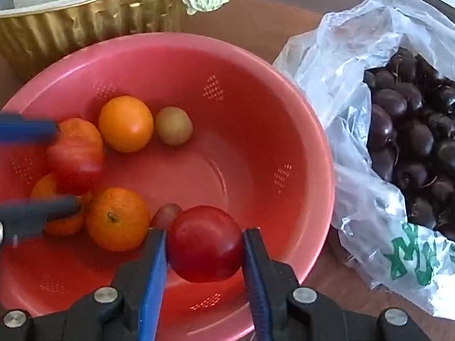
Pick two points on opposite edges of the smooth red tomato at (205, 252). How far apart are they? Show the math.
Physical size ~ 3.0 cm
Opposite edges: (205, 205), (205, 282)
Size in the image = 282 - 205 = 77 px
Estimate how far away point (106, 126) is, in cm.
19.1
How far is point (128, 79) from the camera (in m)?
0.204
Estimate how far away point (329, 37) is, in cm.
18.4
